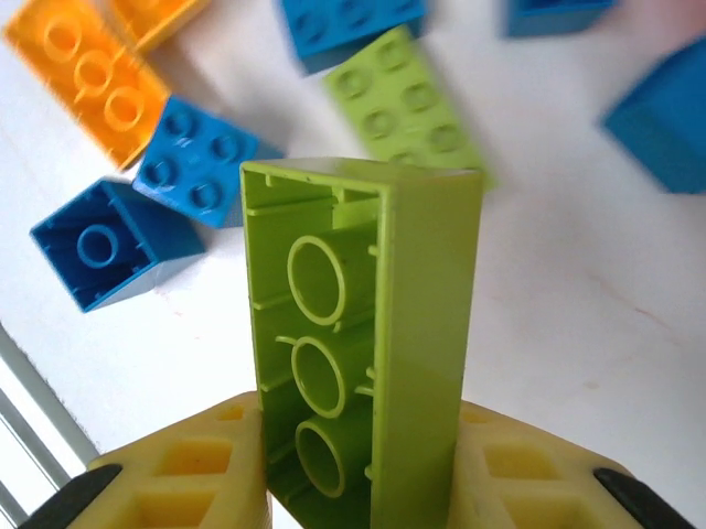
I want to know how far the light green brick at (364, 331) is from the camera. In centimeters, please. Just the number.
7.0

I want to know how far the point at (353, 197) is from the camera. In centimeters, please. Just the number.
5.5

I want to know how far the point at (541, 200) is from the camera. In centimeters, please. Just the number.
16.4

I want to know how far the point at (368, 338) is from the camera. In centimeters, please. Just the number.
6.8

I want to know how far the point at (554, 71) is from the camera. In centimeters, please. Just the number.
15.9

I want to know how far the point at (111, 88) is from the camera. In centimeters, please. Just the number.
15.2

